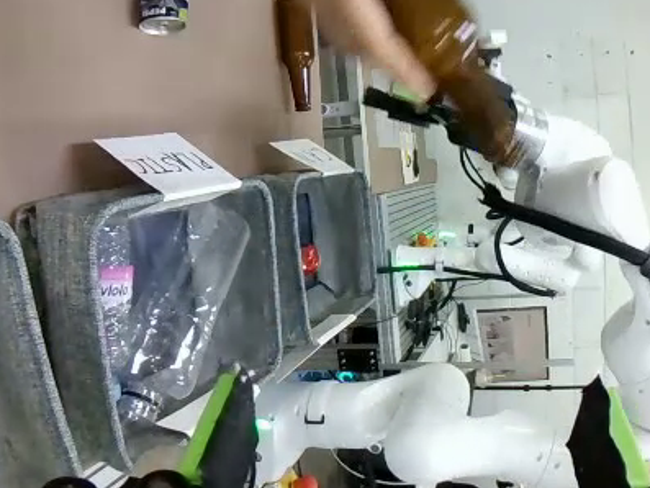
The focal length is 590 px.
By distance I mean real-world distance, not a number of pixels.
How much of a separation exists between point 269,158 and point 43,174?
0.438 meters

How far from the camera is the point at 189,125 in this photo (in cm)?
68.7

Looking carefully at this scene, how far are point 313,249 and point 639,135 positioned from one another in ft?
8.955

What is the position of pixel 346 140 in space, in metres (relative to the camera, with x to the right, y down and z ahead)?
(0.068, -0.343, 1.937)

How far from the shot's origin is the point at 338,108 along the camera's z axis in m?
1.916

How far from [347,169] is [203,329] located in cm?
36.2

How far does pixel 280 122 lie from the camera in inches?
36.09

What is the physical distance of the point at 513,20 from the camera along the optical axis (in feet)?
10.271

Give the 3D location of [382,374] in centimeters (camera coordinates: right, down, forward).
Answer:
(19.6, 45.2, 202.1)

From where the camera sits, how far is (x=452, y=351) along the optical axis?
251.8 cm

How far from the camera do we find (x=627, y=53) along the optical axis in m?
2.894

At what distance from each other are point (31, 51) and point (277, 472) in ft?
2.534

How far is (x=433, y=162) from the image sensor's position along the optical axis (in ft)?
8.421

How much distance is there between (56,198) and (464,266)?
1.855 m

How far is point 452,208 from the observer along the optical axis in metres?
3.192

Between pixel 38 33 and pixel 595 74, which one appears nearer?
pixel 38 33

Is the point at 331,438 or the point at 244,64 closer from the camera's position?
the point at 244,64

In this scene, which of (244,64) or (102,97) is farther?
(244,64)

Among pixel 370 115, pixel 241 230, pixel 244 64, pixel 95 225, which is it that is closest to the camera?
pixel 95 225

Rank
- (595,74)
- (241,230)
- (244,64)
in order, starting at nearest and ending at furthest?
(241,230), (244,64), (595,74)

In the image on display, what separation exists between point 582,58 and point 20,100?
320.0 cm

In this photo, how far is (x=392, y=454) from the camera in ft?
2.753

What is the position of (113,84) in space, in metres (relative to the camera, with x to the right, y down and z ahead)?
(-0.216, -0.161, 0.564)
